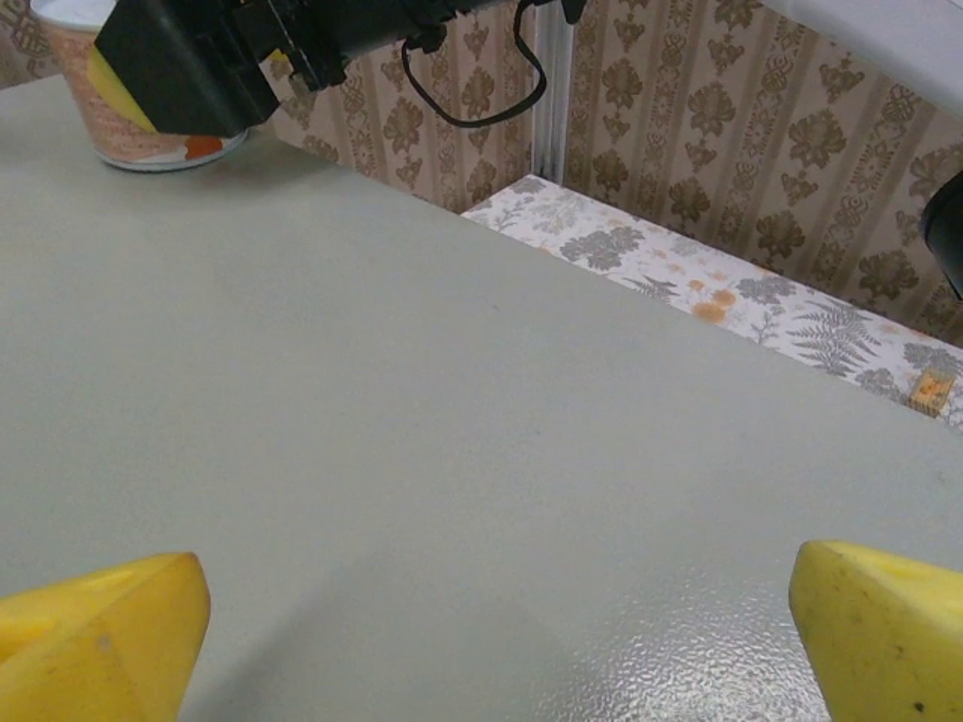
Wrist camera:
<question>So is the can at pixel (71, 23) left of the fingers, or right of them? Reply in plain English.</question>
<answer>Left.</answer>
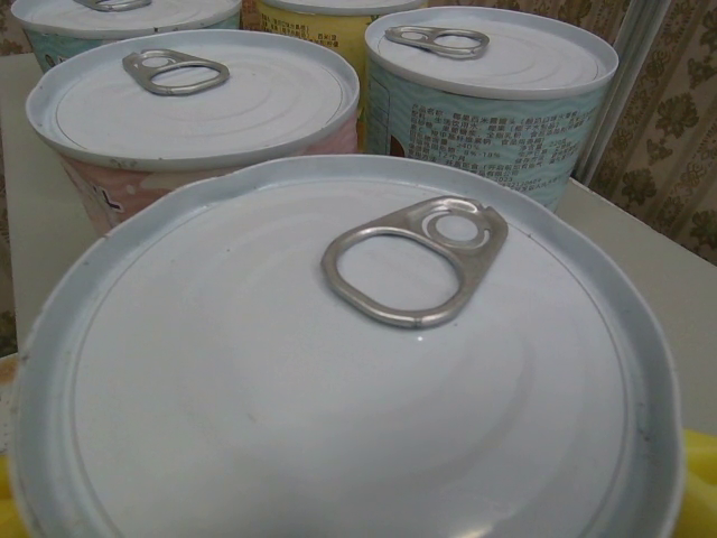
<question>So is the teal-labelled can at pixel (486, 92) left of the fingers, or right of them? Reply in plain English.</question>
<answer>Right.</answer>
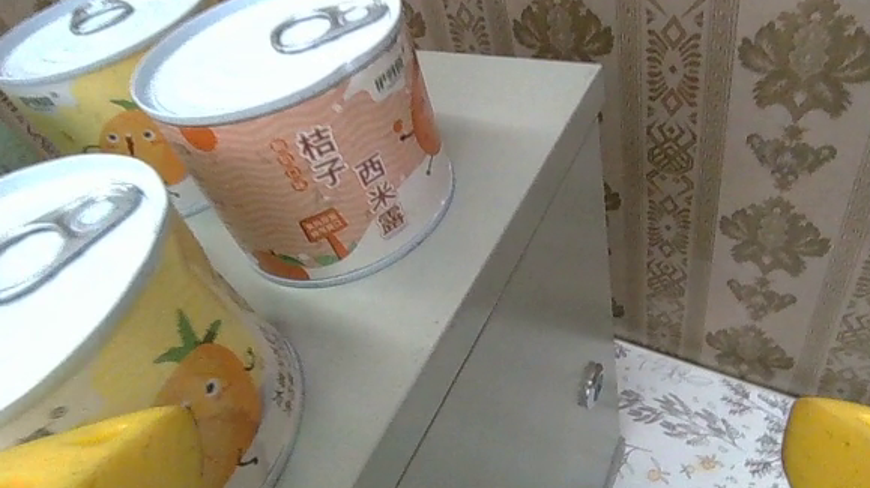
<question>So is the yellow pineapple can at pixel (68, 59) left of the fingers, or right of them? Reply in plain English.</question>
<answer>Left.</answer>
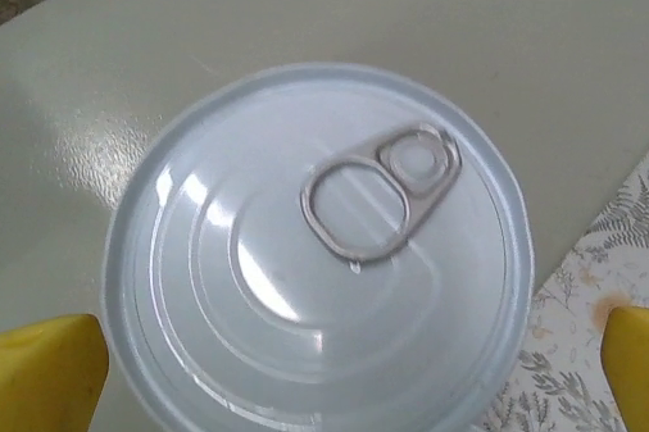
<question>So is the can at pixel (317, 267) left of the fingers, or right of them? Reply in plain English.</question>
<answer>Left.</answer>
